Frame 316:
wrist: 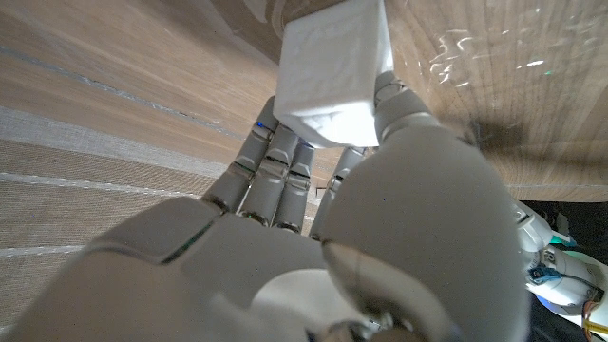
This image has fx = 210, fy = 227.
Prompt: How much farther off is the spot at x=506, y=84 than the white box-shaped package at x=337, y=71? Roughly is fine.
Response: ~51 mm

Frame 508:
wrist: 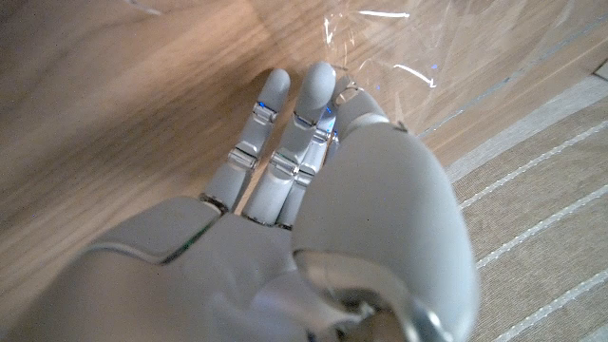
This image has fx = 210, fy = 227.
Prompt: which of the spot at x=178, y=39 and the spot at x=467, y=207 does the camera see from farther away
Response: the spot at x=467, y=207

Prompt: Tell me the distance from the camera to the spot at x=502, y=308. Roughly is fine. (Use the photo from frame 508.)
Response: ~416 mm

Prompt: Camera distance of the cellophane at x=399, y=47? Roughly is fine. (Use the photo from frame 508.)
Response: ~168 mm

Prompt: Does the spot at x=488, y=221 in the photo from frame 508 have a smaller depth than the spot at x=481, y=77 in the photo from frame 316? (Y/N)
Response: N

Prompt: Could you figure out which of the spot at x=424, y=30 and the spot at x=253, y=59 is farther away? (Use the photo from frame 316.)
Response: the spot at x=253, y=59

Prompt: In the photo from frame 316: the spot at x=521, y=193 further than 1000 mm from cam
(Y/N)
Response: N

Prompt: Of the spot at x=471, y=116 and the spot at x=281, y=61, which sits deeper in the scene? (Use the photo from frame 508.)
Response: the spot at x=471, y=116

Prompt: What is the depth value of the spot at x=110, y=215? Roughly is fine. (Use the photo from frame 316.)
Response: ~413 mm

